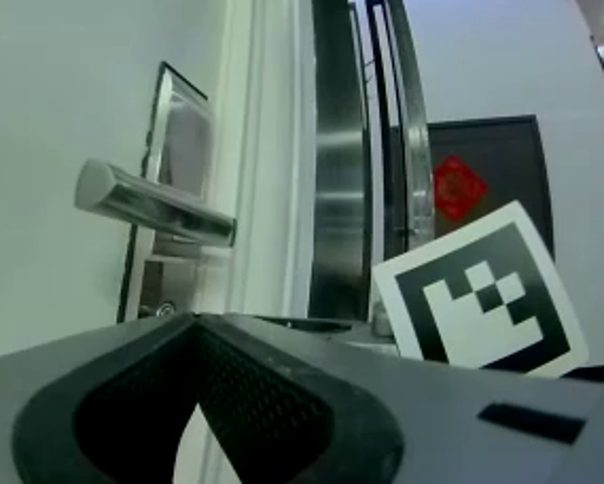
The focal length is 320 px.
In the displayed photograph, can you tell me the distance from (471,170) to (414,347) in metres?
3.69

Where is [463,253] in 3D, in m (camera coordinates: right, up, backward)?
(0.061, -0.006, -0.127)

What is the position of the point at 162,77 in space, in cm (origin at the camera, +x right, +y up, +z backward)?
(-10.2, 12.5, -20.6)

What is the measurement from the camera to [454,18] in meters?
3.24

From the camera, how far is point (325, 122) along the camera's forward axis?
1.981ft

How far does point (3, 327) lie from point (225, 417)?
121 mm

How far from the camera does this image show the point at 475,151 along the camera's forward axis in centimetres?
330.4

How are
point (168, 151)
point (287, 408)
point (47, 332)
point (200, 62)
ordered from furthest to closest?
point (200, 62) → point (168, 151) → point (47, 332) → point (287, 408)

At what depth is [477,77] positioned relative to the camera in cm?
322.4

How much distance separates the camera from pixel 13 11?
8.7 centimetres

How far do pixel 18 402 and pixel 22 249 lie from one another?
0.375 feet

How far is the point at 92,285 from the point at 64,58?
0.463 feet

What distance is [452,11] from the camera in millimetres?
3243

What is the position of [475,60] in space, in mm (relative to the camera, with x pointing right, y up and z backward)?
(2047, 1825, -3223)

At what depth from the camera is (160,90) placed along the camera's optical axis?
0.20 m

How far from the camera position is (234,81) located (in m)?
0.29

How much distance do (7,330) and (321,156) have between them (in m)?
0.55

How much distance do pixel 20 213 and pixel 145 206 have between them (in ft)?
0.24

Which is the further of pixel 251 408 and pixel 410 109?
pixel 410 109

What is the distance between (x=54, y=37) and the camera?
11.4cm

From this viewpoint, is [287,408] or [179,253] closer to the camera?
[287,408]

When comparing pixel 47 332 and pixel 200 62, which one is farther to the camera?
pixel 200 62

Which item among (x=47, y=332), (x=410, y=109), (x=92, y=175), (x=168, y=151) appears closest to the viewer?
(x=92, y=175)
